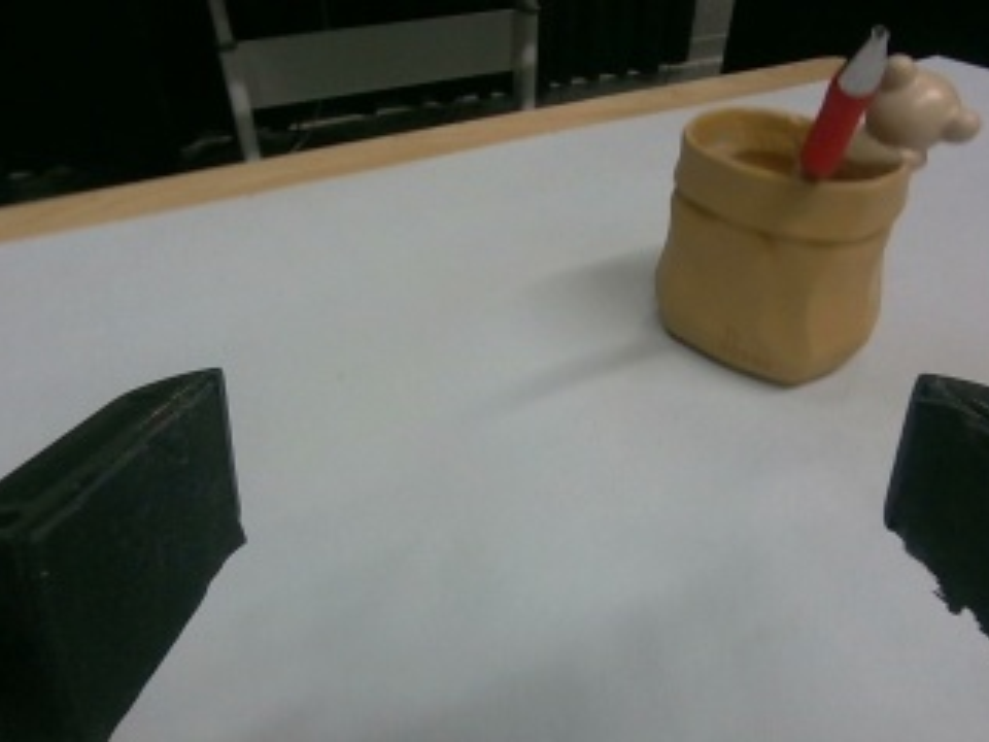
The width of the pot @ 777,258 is 7.4cm.
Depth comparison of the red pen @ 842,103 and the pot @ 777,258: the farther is the pot.
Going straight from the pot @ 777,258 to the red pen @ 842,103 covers 5.1cm.
